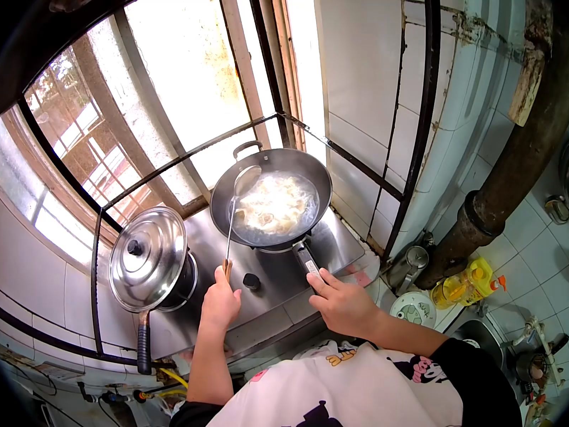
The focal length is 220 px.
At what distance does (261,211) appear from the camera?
61.2 centimetres

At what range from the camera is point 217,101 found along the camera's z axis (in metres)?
0.63

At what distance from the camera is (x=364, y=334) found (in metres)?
0.29

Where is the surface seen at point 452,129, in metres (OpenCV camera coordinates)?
(0.261, -0.133, 0.252)

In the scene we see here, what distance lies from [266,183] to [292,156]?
0.16m

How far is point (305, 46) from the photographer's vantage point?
1.698 ft

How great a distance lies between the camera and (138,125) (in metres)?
0.53

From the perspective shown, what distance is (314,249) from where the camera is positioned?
64.6cm

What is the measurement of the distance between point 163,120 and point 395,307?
0.99m

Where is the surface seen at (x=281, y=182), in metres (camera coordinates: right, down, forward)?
(-0.009, -0.093, 0.664)

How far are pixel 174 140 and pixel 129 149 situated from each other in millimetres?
152

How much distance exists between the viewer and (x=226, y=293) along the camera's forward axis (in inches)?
15.60

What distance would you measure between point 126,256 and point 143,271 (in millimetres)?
91

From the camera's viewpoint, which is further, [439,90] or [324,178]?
[324,178]

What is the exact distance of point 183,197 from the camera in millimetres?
811

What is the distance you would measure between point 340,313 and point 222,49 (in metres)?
0.74

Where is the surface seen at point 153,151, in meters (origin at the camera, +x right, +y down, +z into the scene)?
(-0.425, -0.198, 0.595)

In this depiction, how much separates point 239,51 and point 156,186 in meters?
0.54

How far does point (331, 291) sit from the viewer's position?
33.9 cm
